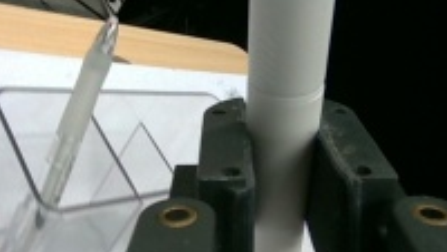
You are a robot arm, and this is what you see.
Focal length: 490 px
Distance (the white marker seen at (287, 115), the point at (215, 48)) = 567 mm
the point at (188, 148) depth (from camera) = 295 mm
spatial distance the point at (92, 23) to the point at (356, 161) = 484 mm
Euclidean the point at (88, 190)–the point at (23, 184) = 54 mm
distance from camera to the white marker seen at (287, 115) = 89 mm
